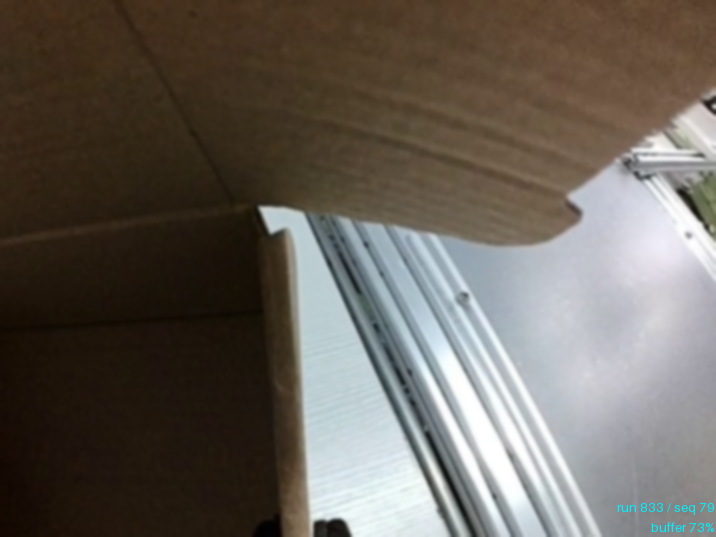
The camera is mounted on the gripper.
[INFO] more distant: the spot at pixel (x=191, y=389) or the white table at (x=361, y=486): the white table at (x=361, y=486)
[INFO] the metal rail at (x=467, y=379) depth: 41.7 cm
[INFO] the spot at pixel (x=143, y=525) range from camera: 12.9 cm
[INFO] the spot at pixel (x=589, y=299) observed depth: 51.8 cm
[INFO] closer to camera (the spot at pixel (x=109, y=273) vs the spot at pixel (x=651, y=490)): the spot at pixel (x=109, y=273)
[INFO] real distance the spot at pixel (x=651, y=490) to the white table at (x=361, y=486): 27.0 cm
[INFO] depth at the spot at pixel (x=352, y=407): 39.0 cm
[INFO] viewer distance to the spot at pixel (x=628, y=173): 72.3 cm
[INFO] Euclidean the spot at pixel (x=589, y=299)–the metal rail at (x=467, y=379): 19.5 cm
